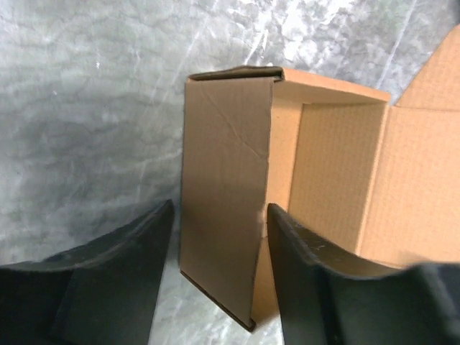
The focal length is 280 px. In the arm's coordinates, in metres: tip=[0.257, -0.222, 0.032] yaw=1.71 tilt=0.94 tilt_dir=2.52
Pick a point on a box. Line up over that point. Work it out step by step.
Box: pixel (364, 169)
Going straight down, the gripper lands at: (194, 197)
Error right in the image: about 0.068 m
Error up in the image: about 0.019 m
Image right, in the arm's axes = (cos(yaw), sin(yaw)) = (cos(1.71), sin(1.71)) = (-0.139, 0.990)
Image up, in the arm's axes = (-sin(yaw), cos(yaw)) = (-0.990, -0.139)
Move = error right * image right + error up * image up = 0.068 * (-0.139, 0.990) + 0.019 * (-0.990, -0.139) = (-0.028, 0.065) m
Goal = tip + move = (0.257, -0.222) + (-0.028, 0.065) = (0.229, -0.157) m
Distance to move = sqrt((-0.028)^2 + 0.065^2) = 0.071 m
Already lined up (within 0.02 m)? 0.071 >= 0.02, so no
